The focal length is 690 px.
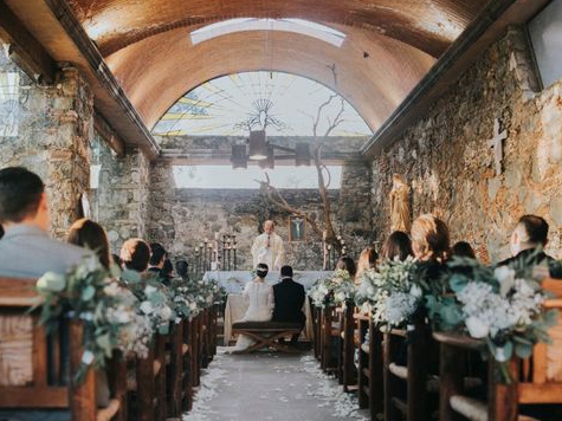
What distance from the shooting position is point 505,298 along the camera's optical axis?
99.1 inches

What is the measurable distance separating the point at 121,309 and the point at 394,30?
8.12 metres

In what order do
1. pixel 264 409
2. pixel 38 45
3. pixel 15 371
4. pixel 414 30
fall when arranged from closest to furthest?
pixel 15 371 → pixel 264 409 → pixel 38 45 → pixel 414 30

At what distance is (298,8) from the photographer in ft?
31.3

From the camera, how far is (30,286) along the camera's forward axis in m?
2.43

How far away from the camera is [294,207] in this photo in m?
17.0

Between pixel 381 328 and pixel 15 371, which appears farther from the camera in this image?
pixel 381 328

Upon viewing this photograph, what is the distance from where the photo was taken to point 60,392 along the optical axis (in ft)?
8.27

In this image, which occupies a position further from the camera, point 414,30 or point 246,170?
point 246,170

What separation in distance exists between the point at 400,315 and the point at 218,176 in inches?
533

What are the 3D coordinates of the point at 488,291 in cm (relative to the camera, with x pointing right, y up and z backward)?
(77, -30, -256)

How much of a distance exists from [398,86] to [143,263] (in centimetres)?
893

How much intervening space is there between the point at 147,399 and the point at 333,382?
3675 mm

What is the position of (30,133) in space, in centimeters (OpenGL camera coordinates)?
(-292, 90, -811)

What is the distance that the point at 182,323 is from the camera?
5.72 m

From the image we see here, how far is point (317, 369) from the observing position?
8227 millimetres

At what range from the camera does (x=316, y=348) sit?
30.7ft

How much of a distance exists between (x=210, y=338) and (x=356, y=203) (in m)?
8.55

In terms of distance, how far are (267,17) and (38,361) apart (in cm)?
817

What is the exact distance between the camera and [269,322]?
9570mm

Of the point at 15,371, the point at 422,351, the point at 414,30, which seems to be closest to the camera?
the point at 15,371

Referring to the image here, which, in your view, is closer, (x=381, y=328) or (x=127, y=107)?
(x=381, y=328)

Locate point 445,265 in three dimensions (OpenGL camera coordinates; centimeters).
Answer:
(97, -32, -409)
